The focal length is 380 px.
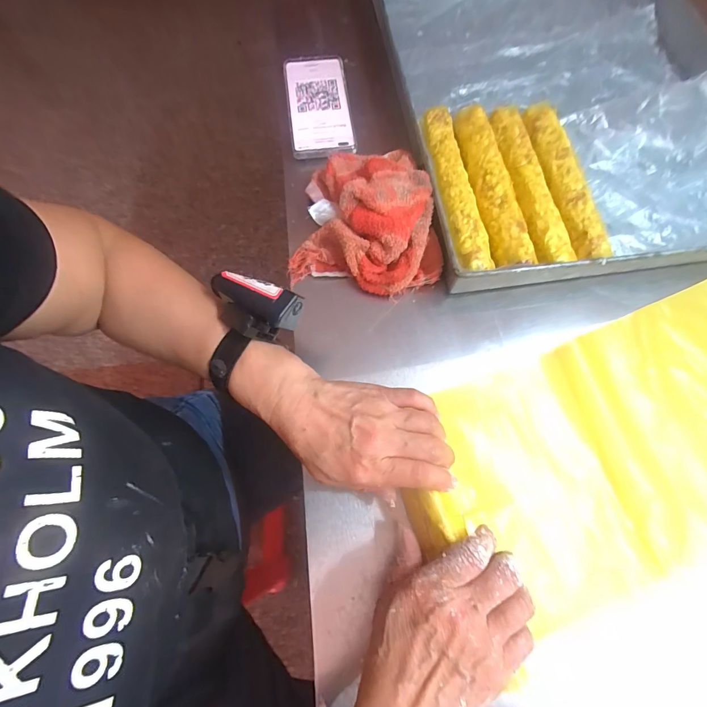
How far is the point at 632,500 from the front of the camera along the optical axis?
0.325m

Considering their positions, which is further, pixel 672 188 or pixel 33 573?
pixel 672 188

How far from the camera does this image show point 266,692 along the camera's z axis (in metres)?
0.463

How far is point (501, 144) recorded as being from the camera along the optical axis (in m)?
0.432

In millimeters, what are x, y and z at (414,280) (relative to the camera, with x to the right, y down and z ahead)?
(62, -75, 386)

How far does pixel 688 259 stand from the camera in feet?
1.344

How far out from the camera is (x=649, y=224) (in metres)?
0.418

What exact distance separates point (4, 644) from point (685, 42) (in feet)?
2.794

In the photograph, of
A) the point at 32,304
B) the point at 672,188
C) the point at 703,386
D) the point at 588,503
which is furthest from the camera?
the point at 672,188

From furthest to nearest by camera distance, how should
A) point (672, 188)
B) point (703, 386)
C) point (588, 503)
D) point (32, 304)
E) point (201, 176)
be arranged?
point (201, 176) → point (672, 188) → point (703, 386) → point (588, 503) → point (32, 304)

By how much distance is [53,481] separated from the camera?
0.174m

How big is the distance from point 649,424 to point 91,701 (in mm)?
438

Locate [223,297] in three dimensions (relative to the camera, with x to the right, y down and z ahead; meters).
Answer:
(-0.105, -0.045, 0.304)

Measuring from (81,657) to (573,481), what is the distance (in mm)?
355

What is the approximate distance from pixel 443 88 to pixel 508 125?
110mm

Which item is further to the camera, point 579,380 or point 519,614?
point 579,380

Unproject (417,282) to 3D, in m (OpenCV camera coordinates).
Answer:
(0.066, -0.073, 0.388)

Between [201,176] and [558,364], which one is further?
[201,176]

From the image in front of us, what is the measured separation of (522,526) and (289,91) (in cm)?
54.1

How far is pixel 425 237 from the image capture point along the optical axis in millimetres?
371

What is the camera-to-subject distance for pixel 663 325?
0.385 m

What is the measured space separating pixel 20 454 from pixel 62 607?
7.2 centimetres

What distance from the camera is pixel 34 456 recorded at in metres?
0.171
